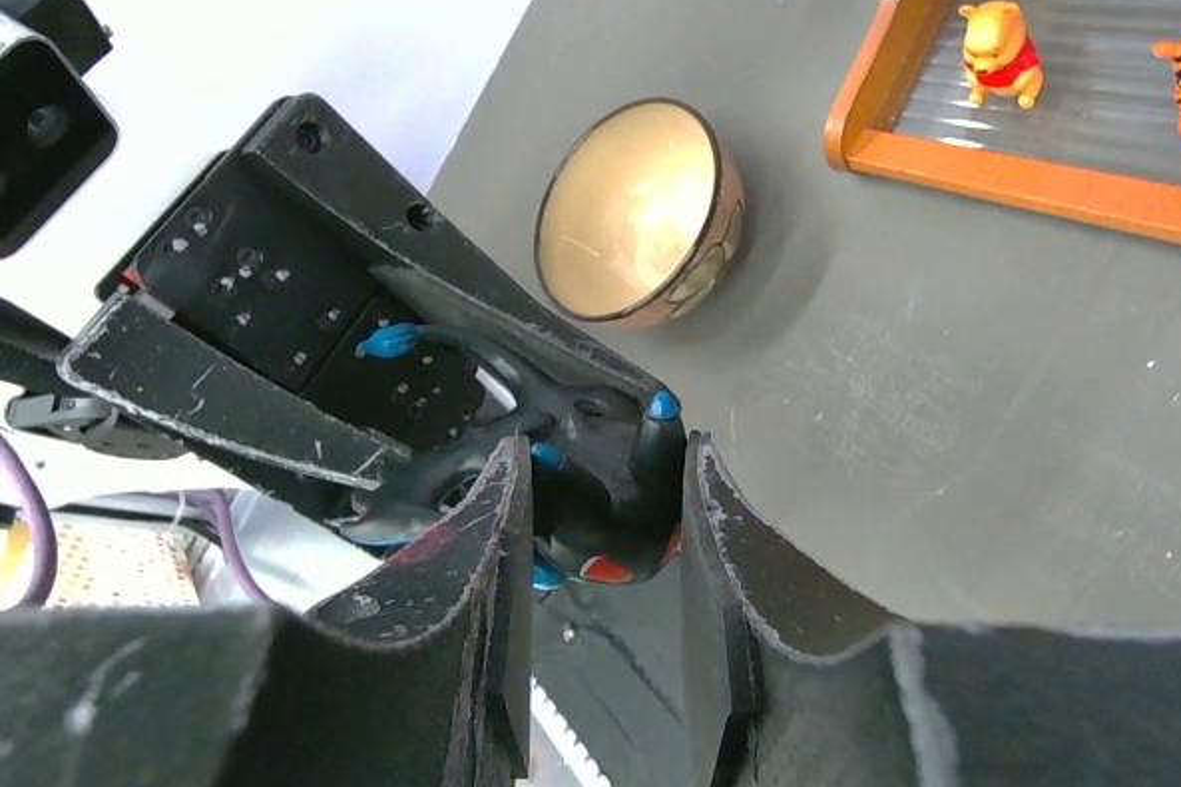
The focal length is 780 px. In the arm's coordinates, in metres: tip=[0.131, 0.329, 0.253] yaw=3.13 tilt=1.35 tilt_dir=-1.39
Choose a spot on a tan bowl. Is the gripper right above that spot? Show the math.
Tan bowl: pixel (640, 228)
Spot straight below the gripper: (617, 455)
Offset right in the image ≈ -0.156 m, after correcting for the viewing angle (in raw pixels, the point is right of the landing spot)
Offset up in the image ≈ 0.213 m
Image right, in the arm's axes = (cos(yaw), sin(yaw)) = (cos(3.13), sin(3.13)) = (-1.000, 0.012)
Image up, in the arm's axes = (-sin(yaw), cos(yaw)) = (-0.012, -1.000)
Move = offset right × image right + offset up × image up = -0.156 × (-1.000, 0.012) + 0.213 × (-0.012, -1.000) = (0.153, -0.215) m
New position = tip + move = (0.131, 0.329) + (0.153, -0.215) = (0.284, 0.114) m
Distance to move = √(0.153² + (-0.215)²) = 0.264 m
Lined up (within 0.02 m)? 0.264 ≥ 0.02, so no
